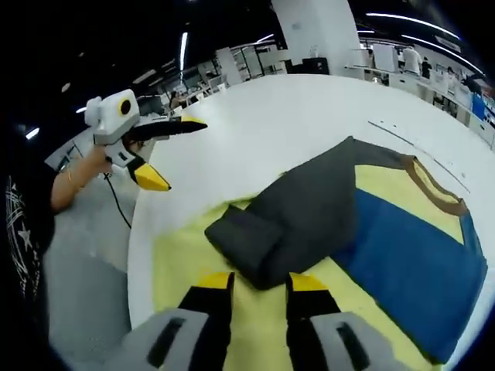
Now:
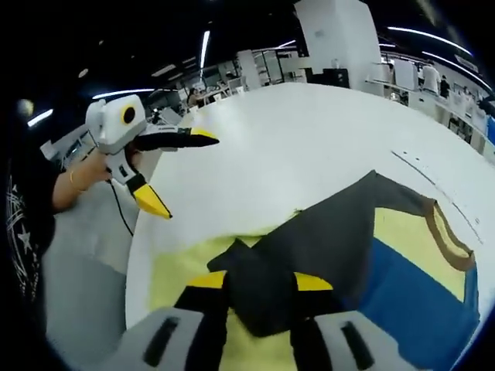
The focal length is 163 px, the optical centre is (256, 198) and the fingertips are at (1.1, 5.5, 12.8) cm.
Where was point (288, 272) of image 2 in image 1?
[280, 228]
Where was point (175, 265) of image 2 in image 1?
[175, 243]
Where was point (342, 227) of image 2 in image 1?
[325, 181]
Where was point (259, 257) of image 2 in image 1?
[253, 216]
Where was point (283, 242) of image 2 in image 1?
[272, 198]
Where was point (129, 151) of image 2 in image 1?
[126, 142]
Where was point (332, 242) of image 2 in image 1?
[318, 194]
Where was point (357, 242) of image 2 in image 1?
[341, 192]
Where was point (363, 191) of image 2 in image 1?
[341, 153]
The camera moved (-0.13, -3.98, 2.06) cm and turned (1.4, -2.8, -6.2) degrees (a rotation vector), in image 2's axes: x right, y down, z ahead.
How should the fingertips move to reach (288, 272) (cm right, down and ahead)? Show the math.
Same point in image 1: (280, 228)
Lens distortion: too large to triangulate
Depth ≈ 14.7 cm
Right of the camera ≈ 3.2 cm
Down from the camera ≈ 7.3 cm
From the fingertips = (right, down, depth) − fingertips = (3.2, 7.3, 14.7) − (1.1, 5.5, 12.8) = (2.1, 1.8, 1.9) cm
Between the fingers? no
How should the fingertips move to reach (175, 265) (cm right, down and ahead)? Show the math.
Same point in image 1: (175, 243)
Lens distortion: too large to triangulate
Depth ≈ 19.0 cm
Right of the camera ≈ -11.1 cm
Down from the camera ≈ 9.2 cm
From the fingertips = (right, down, depth) − fingertips = (-11.1, 9.2, 19.0) − (1.1, 5.5, 12.8) = (-12.2, 3.7, 6.2) cm
Between the fingers? no
